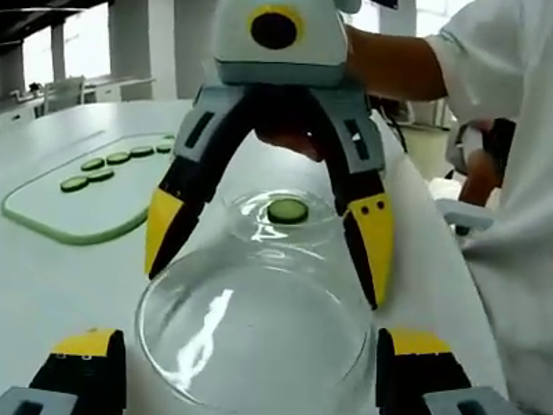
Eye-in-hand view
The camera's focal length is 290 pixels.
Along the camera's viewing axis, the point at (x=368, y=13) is 379.3cm out.
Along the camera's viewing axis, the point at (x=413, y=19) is 367.1cm out.
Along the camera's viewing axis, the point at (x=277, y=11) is 11.5cm out.
